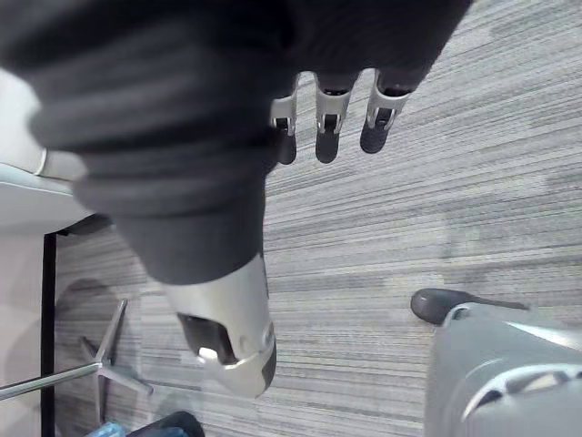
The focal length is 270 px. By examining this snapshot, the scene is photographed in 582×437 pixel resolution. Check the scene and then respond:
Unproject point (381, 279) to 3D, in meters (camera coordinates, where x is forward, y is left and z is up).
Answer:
(0.569, -0.205, -0.105)

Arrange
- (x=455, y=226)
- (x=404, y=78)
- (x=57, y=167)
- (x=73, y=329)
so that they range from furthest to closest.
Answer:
(x=73, y=329) → (x=57, y=167) → (x=455, y=226) → (x=404, y=78)

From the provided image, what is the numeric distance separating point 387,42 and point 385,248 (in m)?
0.555

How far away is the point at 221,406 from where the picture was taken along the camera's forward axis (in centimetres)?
71.1

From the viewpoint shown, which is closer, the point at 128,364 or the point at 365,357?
the point at 365,357

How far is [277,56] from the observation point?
5.1 centimetres

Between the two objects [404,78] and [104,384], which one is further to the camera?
[104,384]

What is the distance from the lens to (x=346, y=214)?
62.6 cm

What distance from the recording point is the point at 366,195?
61.2cm

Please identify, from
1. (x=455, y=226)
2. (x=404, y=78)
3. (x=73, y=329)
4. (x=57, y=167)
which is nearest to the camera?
(x=404, y=78)

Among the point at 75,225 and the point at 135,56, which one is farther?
the point at 75,225

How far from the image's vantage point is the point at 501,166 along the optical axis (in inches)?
19.69

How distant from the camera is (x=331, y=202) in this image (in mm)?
649

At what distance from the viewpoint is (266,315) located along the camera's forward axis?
0.079 m

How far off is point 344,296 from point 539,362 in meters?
0.487

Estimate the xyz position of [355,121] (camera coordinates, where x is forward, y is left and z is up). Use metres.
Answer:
(0.653, -0.172, 0.254)

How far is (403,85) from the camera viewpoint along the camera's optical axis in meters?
0.101

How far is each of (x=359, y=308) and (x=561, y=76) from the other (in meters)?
0.565

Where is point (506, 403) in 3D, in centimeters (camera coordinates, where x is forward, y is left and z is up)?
(11.6, -9.7, -7.6)

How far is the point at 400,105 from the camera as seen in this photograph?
0.129 meters

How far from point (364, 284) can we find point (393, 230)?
129 millimetres

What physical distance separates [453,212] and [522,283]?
0.161 m
